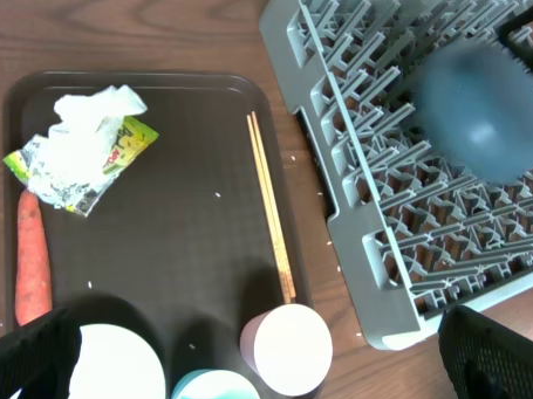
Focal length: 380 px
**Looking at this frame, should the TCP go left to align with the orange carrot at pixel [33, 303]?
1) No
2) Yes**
2

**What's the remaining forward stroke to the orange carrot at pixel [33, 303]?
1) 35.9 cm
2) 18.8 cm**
2

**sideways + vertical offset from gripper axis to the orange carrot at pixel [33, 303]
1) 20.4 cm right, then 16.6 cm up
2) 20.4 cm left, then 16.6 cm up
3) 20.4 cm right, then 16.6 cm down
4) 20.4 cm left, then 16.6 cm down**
4

